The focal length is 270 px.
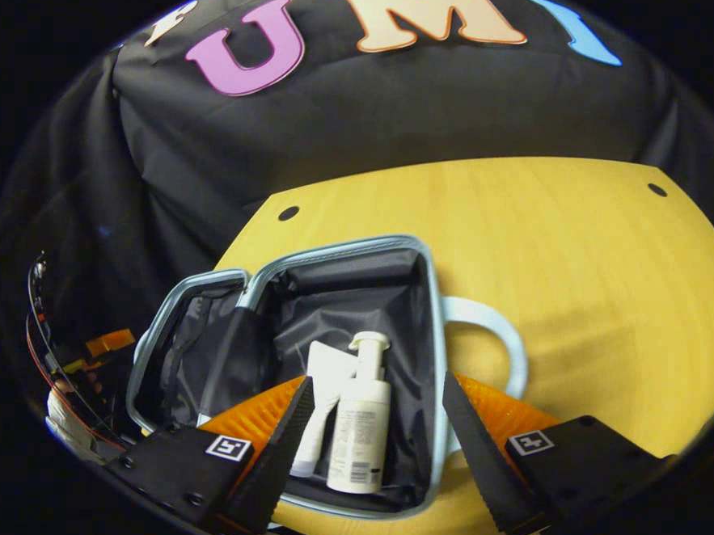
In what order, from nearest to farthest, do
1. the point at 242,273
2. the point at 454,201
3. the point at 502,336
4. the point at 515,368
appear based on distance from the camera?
the point at 515,368, the point at 502,336, the point at 242,273, the point at 454,201

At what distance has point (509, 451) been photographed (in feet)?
0.183

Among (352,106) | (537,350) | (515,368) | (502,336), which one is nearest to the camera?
(515,368)

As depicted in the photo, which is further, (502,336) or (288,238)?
(288,238)

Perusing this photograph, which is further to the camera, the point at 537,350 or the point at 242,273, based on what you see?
the point at 242,273

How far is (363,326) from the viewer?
28.2 cm

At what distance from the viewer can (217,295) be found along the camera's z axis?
1.226 ft

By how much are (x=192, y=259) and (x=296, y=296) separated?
0.742 metres

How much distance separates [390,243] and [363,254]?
1.37 inches

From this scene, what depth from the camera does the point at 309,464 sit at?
160 mm

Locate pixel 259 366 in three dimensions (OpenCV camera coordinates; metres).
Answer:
(-0.110, 0.123, 0.257)

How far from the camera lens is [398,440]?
179 mm

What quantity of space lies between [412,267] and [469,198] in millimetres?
233

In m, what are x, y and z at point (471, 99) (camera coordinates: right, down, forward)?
(0.230, -0.406, 0.401)

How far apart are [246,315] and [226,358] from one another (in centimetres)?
6.4

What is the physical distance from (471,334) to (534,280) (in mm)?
111

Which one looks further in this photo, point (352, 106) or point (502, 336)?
point (352, 106)

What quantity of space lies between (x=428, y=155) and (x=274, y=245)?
0.414 meters

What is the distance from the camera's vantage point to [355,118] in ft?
1.635

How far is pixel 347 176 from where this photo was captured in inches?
24.99

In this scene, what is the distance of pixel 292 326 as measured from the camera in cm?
31.0

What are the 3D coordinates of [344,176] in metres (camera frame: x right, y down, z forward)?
(-0.036, -0.266, 0.636)

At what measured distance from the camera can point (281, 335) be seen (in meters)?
0.305
